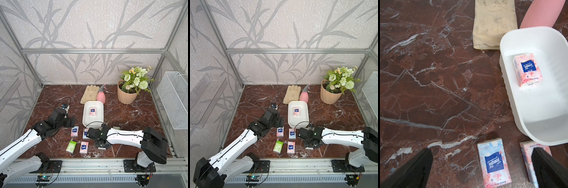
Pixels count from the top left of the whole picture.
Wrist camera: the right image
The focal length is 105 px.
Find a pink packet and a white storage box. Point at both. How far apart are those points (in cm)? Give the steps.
Pink packet: at (493, 162), depth ~ 20.2 cm
White storage box: at (551, 114), depth ~ 26.1 cm
Difference across the image ~ 17.0 cm
Depth difference = 26.1 - 20.2 = 5.9 cm
Straight-line distance = sqrt(difference across the image**2 + depth difference**2) = sqrt(17.0**2 + 5.9**2) = 18.0 cm
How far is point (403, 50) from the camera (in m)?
0.30
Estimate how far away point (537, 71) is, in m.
0.26
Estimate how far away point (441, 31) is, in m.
0.33
